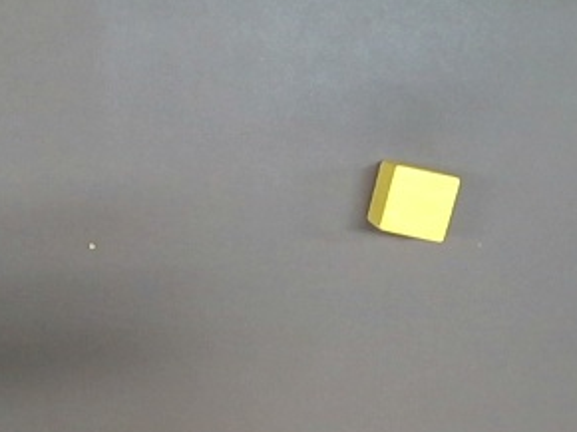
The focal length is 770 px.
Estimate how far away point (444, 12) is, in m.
0.577
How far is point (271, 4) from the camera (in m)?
0.575
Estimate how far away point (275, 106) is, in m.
0.595
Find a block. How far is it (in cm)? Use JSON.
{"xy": [412, 202], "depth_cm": 57.1}
